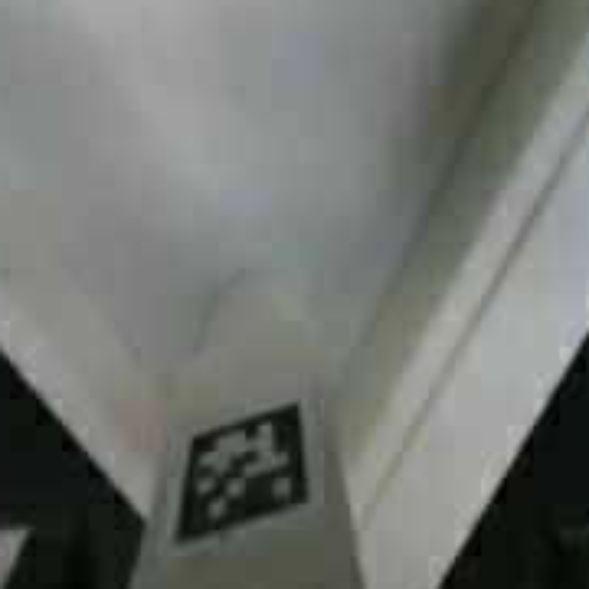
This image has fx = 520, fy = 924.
Input: Which is nearer to the camera, would you say: pixel x=112, y=106 or pixel x=554, y=420?
Output: Pixel x=112, y=106.
Input: Camera-to-pixel x=129, y=580 range?
Output: Approx. 6.0 inches.
Input: Can you measure pixel x=70, y=263 to pixel x=96, y=148?
Output: Approx. 0.7 inches.
Input: Measure pixel x=129, y=580 to pixel x=112, y=106, straight line.
Output: Approx. 3.1 inches.
Input: Estimate the distance from the camera to pixel x=96, y=148.
Output: Approx. 5.1 inches.
Input: Let me know the depth of pixel x=554, y=17.
Output: Approx. 4.8 inches.
Input: what's the real distance pixel x=554, y=420 to pixel x=191, y=443
Output: Approx. 4.5 inches.
